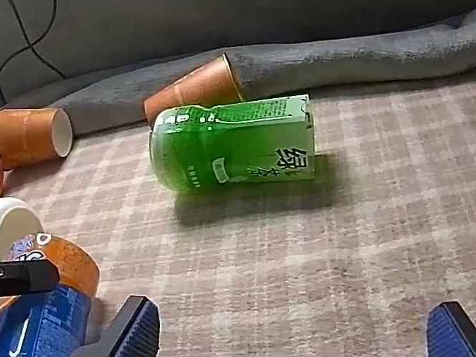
1. How long is the green bottle seen at <244, 143> at its longest point? Roughly is fine.
Measured end to end, the green bottle seen at <244, 143> is approximately 5 inches.
2. Is the green bottle seen at <244, 143> nearer the camera than the grey blanket seen at <99, 100>, or is it the reverse?
Comparing the green bottle seen at <244, 143> with the grey blanket seen at <99, 100>, the nearer to the camera is the green bottle.
3. Looking at the green bottle seen at <244, 143>, how wide is it? Roughly is fine.
The real width of the green bottle seen at <244, 143> is roughly 2 inches.
